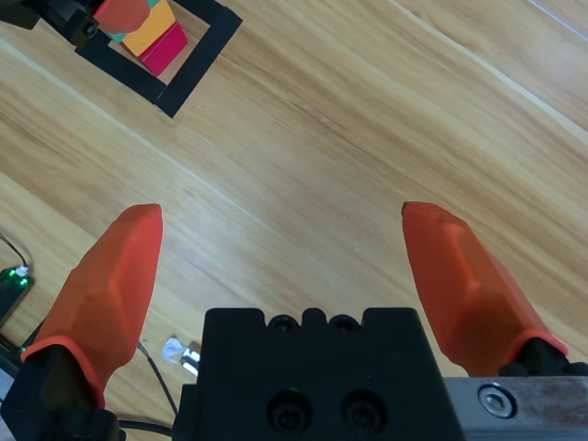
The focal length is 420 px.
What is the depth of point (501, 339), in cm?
9.7
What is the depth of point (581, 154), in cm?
34.8
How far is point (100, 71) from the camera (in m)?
0.350
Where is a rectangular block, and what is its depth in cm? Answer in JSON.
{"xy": [170, 44], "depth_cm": 32.8}
